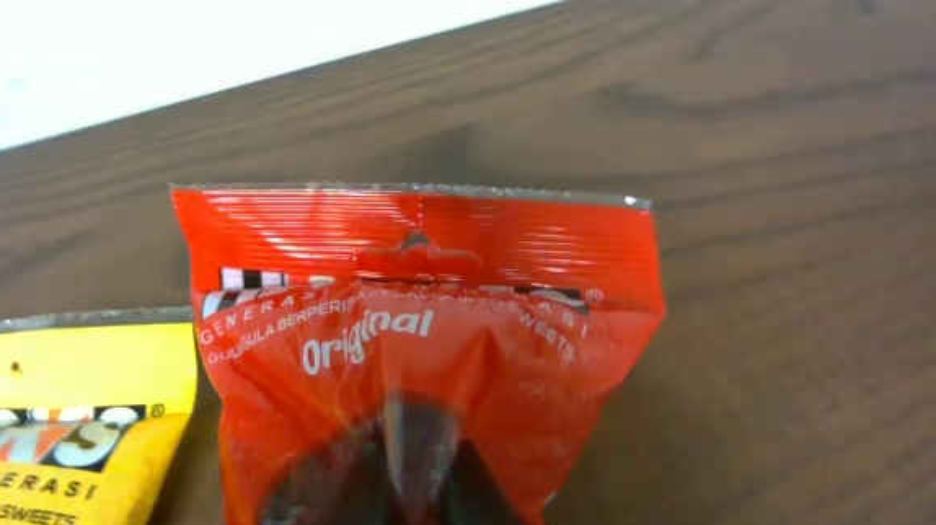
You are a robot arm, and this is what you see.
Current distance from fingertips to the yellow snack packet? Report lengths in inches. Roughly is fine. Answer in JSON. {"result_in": 4}
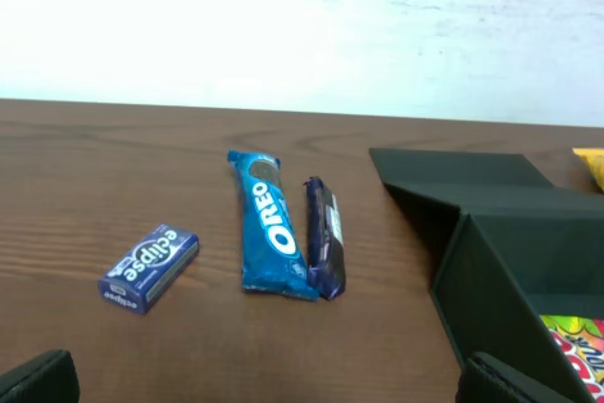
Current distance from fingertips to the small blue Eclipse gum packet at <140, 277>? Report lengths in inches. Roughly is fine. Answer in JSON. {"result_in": 9}
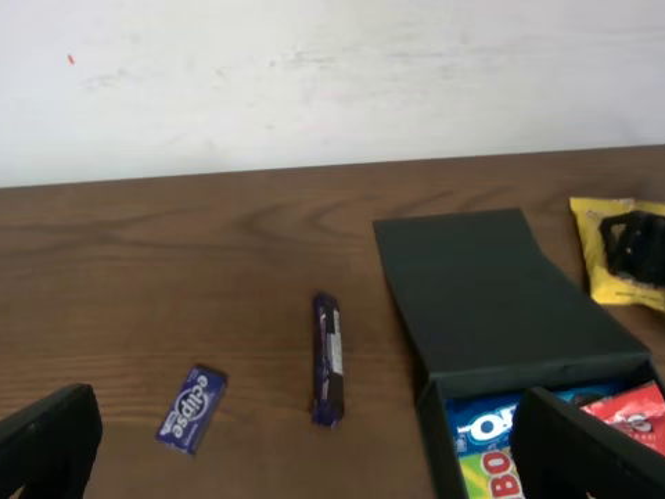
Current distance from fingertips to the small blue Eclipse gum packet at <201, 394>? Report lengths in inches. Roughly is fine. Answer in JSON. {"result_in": 15}
